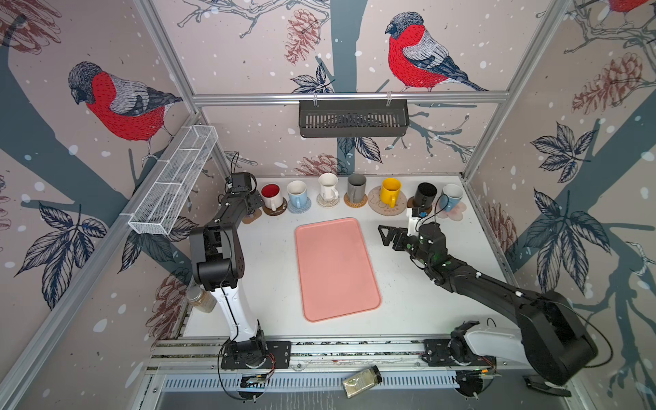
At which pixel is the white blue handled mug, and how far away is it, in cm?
(451, 196), 101.5 cm
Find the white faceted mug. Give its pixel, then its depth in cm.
(327, 181), 109.2 cm
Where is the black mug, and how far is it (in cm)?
(425, 193), 103.0 cm
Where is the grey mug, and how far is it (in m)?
(356, 183), 1.057 m
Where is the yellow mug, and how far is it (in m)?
(390, 192), 1.058 m
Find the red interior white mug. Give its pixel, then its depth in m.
(272, 199), 1.043 m
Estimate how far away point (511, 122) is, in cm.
99.8
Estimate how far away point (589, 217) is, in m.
0.647
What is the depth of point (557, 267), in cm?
75.0
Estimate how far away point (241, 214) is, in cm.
68.6
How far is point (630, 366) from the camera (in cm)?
57.2
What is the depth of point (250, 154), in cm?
118.0
